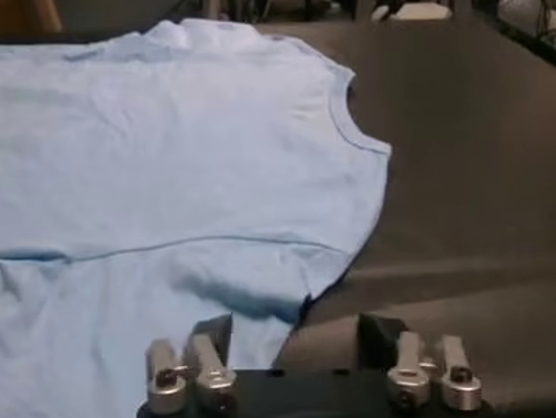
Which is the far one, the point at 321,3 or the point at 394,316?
the point at 321,3
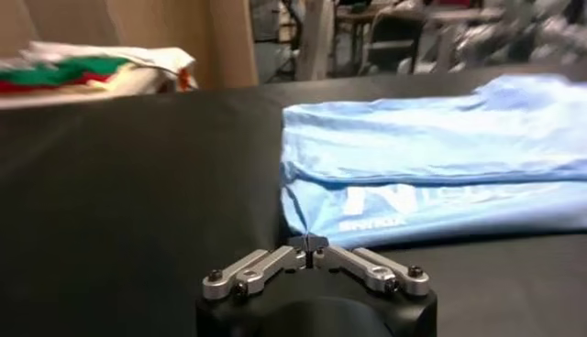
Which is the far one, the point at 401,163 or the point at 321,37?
the point at 321,37
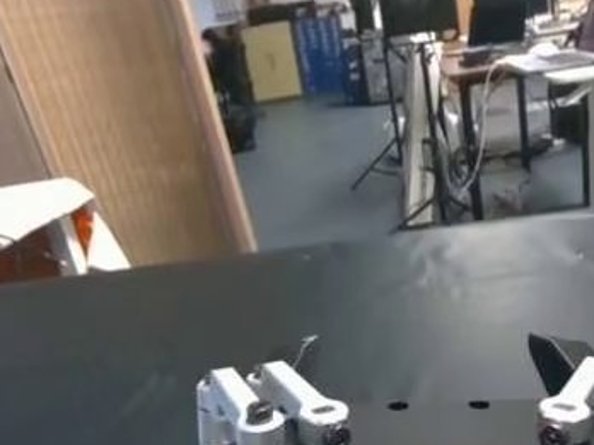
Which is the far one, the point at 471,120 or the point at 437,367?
the point at 471,120
